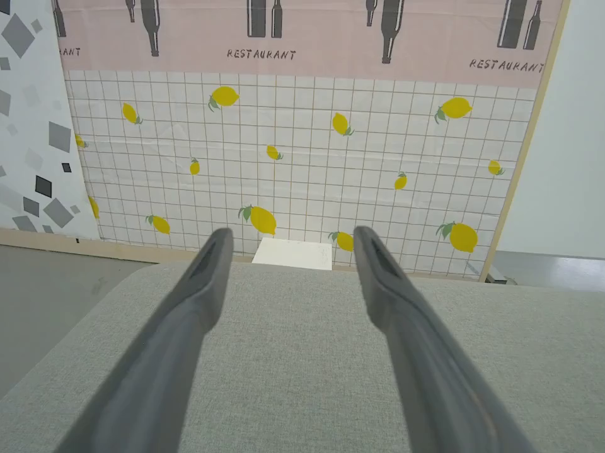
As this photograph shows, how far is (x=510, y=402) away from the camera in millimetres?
258

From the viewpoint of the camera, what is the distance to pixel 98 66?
78.3 centimetres

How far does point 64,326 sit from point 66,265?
0.342 metres

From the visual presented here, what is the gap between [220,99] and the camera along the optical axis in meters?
0.806

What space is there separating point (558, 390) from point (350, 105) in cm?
70.3

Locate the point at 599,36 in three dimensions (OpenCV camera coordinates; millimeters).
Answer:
(835, -534, 848)

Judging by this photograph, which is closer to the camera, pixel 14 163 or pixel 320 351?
pixel 320 351

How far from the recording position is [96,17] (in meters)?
0.728

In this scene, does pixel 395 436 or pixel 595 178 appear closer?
pixel 395 436

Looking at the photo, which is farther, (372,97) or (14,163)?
(14,163)

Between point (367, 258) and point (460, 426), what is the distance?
48 millimetres

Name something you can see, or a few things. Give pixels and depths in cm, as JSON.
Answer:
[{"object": "white box", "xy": [294, 253], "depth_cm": 90.9}, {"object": "lemon-patterned panel", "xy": [306, 151], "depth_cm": 85.4}]

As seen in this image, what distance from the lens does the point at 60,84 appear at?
0.809 m

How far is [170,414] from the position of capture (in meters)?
0.060

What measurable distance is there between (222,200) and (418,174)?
573 millimetres

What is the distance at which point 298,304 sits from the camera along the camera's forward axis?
36.6 cm

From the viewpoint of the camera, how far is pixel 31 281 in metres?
0.960

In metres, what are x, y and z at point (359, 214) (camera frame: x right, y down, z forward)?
(0.167, -0.036, 0.925)
